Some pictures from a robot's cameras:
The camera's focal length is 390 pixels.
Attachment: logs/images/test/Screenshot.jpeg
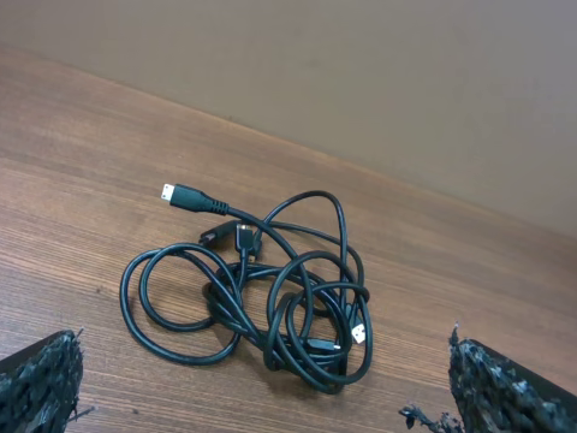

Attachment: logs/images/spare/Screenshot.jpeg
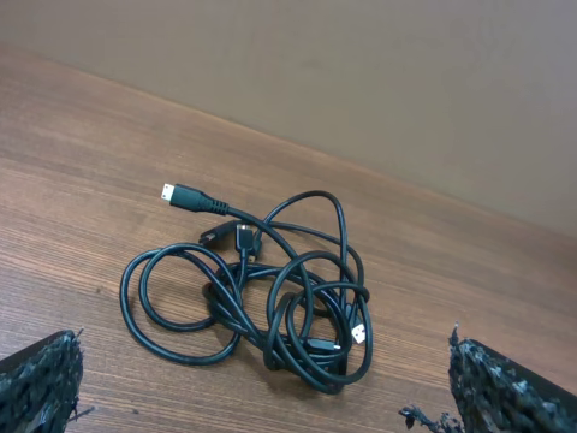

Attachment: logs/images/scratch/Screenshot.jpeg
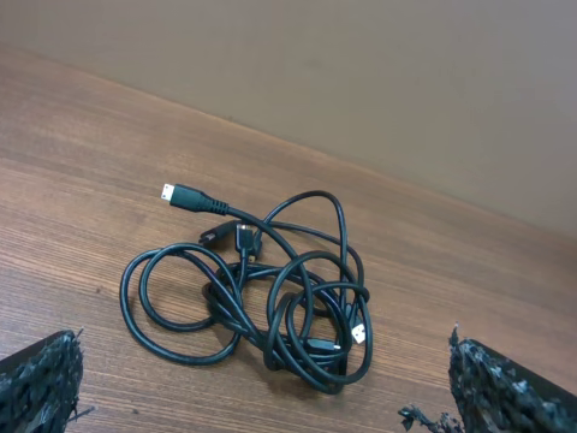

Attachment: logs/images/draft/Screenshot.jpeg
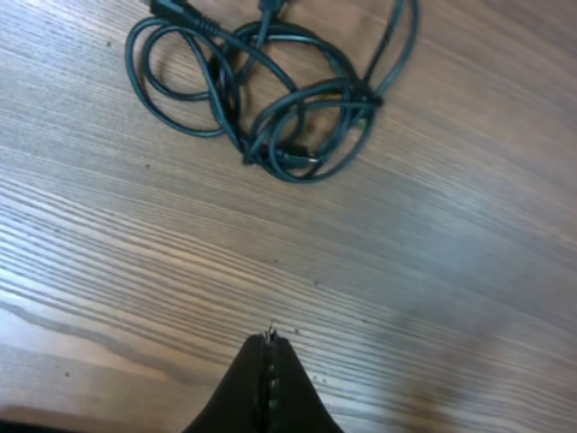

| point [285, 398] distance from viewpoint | 63 mm |
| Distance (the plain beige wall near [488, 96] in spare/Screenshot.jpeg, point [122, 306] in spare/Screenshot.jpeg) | 559 mm |
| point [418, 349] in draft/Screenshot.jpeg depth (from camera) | 423 mm |
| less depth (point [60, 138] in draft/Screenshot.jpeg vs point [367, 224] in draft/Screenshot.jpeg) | point [60, 138] in draft/Screenshot.jpeg |
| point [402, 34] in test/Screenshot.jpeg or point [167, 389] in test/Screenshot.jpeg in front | point [167, 389] in test/Screenshot.jpeg |
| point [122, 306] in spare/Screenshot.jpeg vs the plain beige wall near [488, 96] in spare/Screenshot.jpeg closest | point [122, 306] in spare/Screenshot.jpeg |
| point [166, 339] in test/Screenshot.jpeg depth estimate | 258 mm |
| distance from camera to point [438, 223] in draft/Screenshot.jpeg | 378 mm |
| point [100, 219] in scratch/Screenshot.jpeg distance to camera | 324 mm |
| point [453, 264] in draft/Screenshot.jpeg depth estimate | 397 mm |
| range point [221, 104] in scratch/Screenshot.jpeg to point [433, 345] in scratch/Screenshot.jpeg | 430 mm |
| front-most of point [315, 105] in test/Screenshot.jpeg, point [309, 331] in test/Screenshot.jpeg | point [309, 331] in test/Screenshot.jpeg |
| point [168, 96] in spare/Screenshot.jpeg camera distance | 574 mm |
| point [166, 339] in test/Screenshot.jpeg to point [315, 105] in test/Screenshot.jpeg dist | 425 mm |
